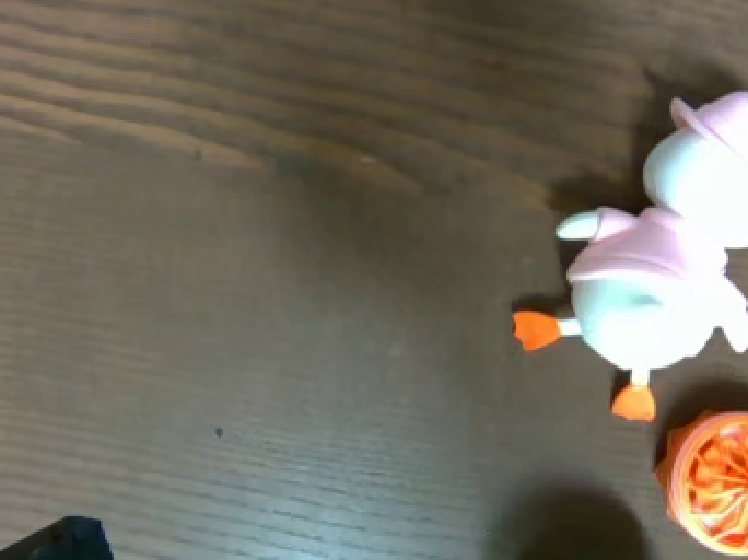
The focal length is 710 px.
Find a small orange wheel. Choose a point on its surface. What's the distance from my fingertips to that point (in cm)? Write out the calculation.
Where the fingertips would meet: pixel (428, 558), depth ≈ 9.5 cm
Small orange wheel: pixel (733, 471), depth ≈ 25.8 cm
Forward = object depth − fingertip depth = 25.8 − 9.5 = 16.3 cm
Right of the fingertips ≈ 10.9 cm
Down from the fingertips ≈ 2.6 cm
Straight-line distance = √(forward² + right² + down²) = √(16.3² + 10.9² + 2.6²) = 19.8 cm
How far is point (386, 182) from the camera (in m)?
0.281
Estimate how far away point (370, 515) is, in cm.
27.4
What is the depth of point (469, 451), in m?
0.277
